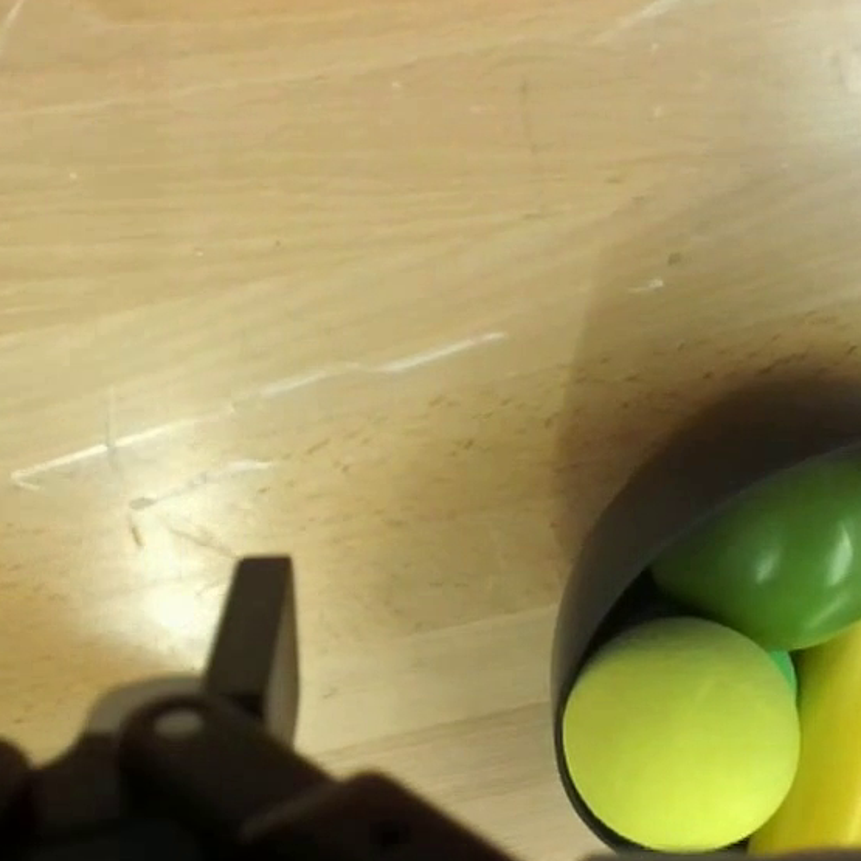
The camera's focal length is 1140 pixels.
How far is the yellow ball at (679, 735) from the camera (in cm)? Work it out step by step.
True span ≈ 6.4 cm
Endpoints: (562, 735), (801, 735)
Apparent span = 801 - 562 = 239 px
Depth = focal length * true span / apparent span = 1140 * 6.4 / 239 = 30.5 cm
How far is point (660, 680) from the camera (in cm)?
29.9
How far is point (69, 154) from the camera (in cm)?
25.8
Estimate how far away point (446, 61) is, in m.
0.26
